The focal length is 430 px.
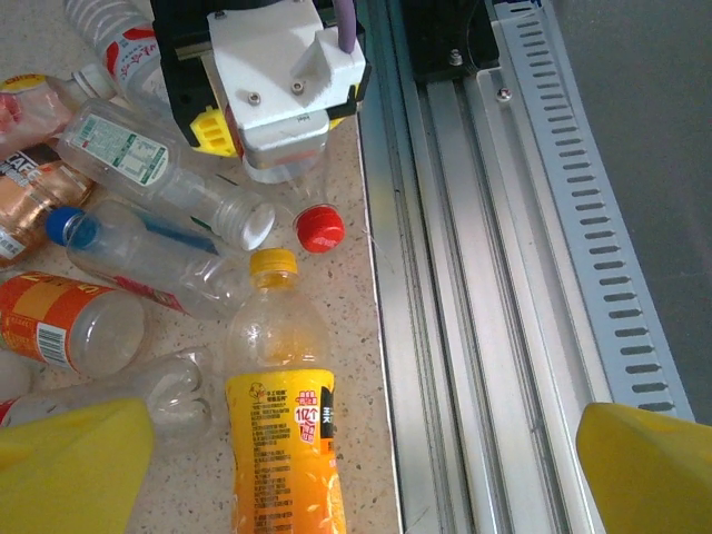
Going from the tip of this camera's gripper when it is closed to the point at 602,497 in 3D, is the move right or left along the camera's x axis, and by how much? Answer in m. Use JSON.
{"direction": "right", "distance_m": 0.047}

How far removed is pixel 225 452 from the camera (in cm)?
27.6

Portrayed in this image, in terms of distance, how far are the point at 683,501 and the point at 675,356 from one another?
0.790 ft

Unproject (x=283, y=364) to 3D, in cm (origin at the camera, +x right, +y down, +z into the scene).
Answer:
(-4.0, 5.4, 24.0)

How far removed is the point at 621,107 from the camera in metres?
0.323

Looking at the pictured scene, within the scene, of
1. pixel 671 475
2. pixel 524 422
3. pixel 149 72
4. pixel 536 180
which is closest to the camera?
pixel 671 475

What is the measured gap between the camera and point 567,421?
24.9cm

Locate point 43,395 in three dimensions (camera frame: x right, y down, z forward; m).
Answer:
(-0.193, 0.080, 0.265)

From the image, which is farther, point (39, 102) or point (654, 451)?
point (39, 102)

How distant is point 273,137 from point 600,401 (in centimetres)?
23.3

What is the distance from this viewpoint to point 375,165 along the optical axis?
1.109 ft

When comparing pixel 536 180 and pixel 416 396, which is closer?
pixel 416 396

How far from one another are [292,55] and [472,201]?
168 millimetres

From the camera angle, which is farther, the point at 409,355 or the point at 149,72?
the point at 149,72

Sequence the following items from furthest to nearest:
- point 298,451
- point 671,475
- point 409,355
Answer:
point 409,355 > point 298,451 > point 671,475

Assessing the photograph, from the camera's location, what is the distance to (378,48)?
0.386 metres

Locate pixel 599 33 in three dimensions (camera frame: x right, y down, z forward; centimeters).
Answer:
(19.9, -19.1, 35.1)

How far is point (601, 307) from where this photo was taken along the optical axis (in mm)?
270

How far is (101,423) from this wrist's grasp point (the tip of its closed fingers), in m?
0.050

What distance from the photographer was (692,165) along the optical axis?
298 mm

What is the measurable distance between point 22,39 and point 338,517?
578 millimetres

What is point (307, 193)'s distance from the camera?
13.24 inches

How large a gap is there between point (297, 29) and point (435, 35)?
0.204 metres

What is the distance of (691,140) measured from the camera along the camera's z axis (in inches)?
11.99

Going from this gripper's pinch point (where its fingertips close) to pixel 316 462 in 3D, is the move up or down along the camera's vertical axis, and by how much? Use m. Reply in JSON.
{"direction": "down", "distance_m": 0.065}

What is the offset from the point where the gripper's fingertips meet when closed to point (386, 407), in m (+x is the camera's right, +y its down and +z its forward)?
(0.018, 0.053, 0.175)

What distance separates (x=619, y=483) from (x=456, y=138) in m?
0.289
